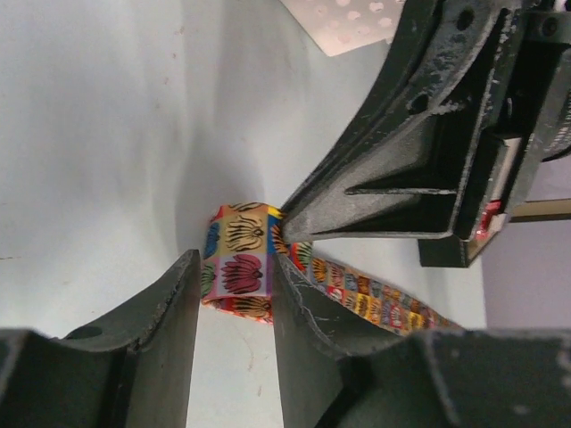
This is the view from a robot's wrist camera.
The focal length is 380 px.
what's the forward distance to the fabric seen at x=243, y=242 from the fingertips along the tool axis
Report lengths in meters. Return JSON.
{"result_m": 0.018}
